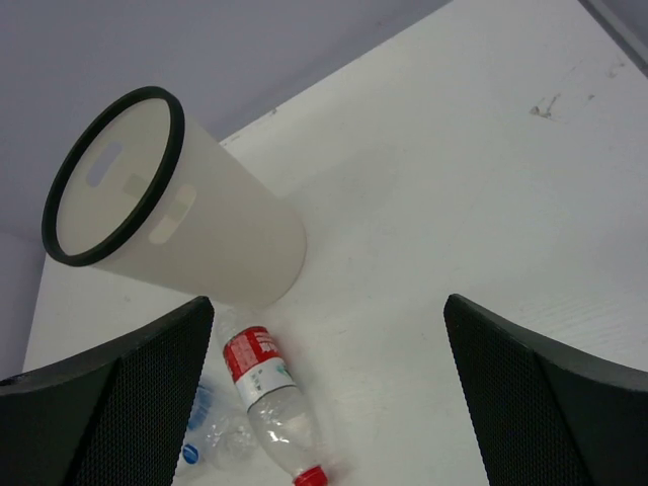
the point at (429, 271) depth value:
44.6 cm
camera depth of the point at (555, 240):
39.4 cm
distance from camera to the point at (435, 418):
38.6 cm
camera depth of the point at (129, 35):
58.2 cm
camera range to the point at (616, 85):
42.2 cm
